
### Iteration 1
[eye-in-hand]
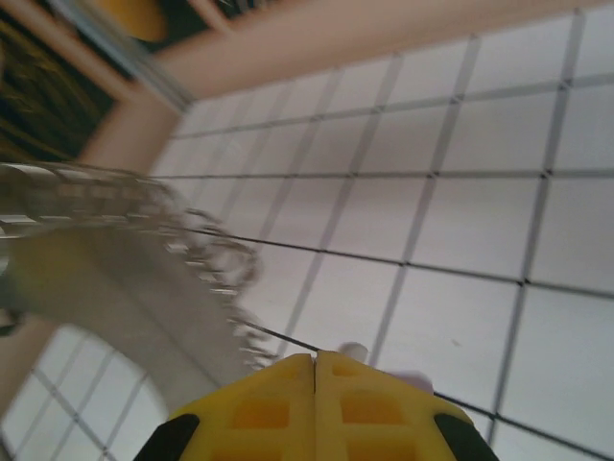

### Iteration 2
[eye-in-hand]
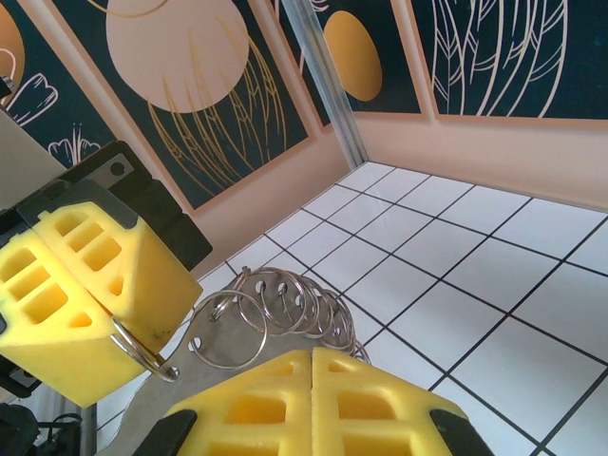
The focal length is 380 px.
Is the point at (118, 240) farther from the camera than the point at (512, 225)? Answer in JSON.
{"value": false}
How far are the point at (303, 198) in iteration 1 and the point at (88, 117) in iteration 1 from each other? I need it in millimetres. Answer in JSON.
{"value_mm": 532}
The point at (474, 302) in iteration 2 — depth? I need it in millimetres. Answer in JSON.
{"value_mm": 448}
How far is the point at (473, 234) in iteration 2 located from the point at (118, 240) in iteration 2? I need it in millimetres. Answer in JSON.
{"value_mm": 523}
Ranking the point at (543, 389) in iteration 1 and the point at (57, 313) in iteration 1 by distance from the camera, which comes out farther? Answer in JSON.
{"value": "point at (543, 389) in iteration 1"}
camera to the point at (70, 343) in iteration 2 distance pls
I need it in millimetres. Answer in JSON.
{"value_mm": 95}
